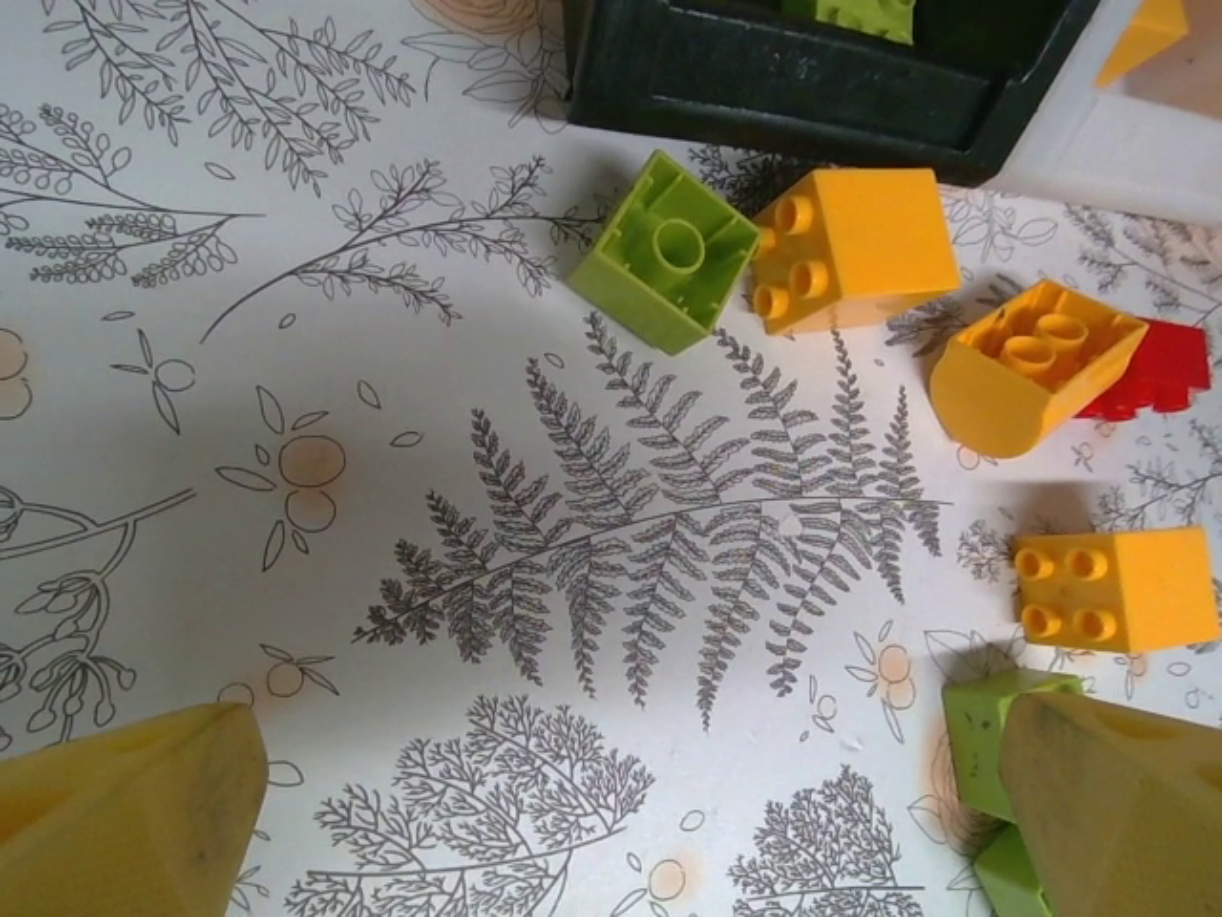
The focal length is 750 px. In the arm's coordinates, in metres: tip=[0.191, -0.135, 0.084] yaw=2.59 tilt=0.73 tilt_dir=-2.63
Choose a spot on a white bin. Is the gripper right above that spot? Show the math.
White bin: at (1146, 134)
Going straight down, the gripper lands at: (493, 674)
Offset right in the image: about 0.172 m
Offset up in the image: about 0.142 m
Image right, in the arm's axes = (cos(yaw), sin(yaw)) = (cos(2.59), sin(2.59)) = (-0.852, 0.524)
Image up, in the arm's axes = (-sin(yaw), cos(yaw)) = (-0.524, -0.852)
Move = offset right * image right + offset up * image up = 0.172 * (-0.852, 0.524) + 0.142 * (-0.524, -0.852) = (-0.221, -0.031) m
New position = tip + move = (0.191, -0.135) + (-0.221, -0.031) = (-0.030, -0.166) m
Length of the move = sqrt((-0.221)^2 + (-0.031)^2) = 0.223 m
Lined up (within 0.02 m)? 0.223 >= 0.02, so no
